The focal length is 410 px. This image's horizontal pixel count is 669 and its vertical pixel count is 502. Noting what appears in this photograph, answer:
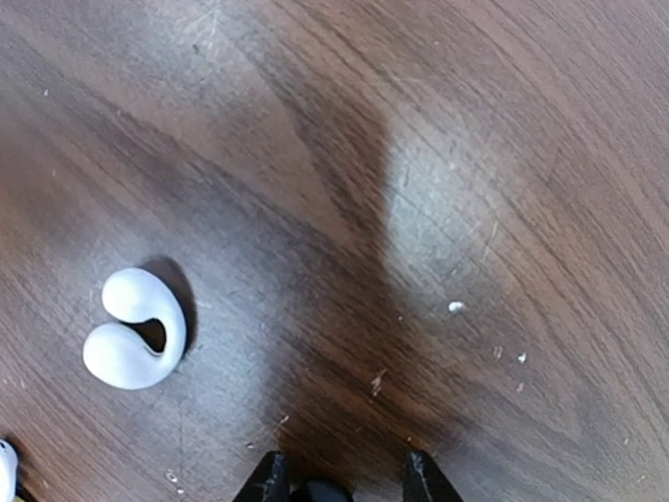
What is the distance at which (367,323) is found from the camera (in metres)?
0.088

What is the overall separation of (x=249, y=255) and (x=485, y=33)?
0.072 m

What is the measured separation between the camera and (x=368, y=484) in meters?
0.094

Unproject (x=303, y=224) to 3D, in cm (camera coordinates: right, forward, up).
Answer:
(-0.6, 8.6, 0.6)

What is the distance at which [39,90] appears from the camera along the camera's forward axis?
8.5 cm

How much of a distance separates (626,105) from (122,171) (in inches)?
4.82

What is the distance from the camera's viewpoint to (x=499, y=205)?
8.3cm

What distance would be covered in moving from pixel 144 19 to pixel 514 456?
0.145 meters

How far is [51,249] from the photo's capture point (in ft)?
0.298

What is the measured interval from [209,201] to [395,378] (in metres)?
0.057

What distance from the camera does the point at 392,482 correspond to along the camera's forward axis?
0.094 meters

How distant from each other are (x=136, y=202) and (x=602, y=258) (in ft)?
0.363

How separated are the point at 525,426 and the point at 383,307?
5.0 cm

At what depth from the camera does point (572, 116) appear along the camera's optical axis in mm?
79

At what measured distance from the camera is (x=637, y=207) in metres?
0.080

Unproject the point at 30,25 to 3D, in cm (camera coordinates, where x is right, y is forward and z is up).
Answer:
(-8.8, 8.3, 6.5)

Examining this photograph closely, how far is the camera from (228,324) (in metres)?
0.090

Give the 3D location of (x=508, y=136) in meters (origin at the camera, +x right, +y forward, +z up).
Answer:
(0.037, 0.081, 0.025)
